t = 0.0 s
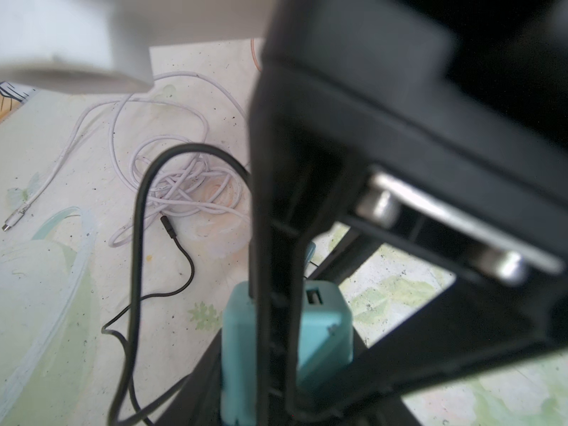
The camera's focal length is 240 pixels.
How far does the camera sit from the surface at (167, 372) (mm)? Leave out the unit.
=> 209
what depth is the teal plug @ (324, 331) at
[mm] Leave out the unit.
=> 70
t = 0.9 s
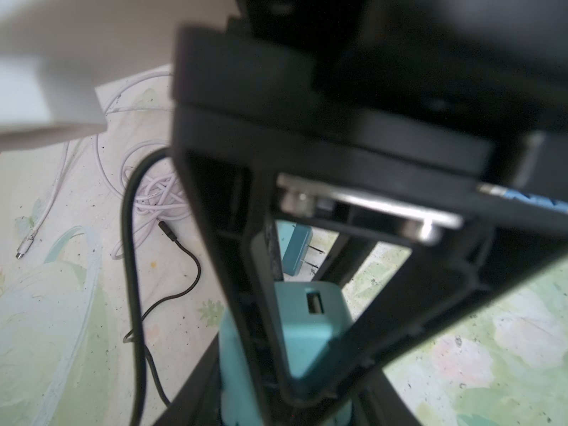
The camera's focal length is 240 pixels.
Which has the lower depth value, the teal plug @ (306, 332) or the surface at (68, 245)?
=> teal plug @ (306, 332)
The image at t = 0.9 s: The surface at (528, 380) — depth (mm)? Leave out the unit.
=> 166
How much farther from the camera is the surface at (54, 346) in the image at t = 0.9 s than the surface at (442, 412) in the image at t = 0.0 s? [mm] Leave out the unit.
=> 75
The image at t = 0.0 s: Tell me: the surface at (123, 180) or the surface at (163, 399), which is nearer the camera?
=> surface at (163, 399)
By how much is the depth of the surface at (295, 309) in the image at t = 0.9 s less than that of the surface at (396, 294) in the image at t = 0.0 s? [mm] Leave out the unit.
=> 131
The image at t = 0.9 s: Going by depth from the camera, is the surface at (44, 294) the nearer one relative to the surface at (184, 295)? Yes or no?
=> no
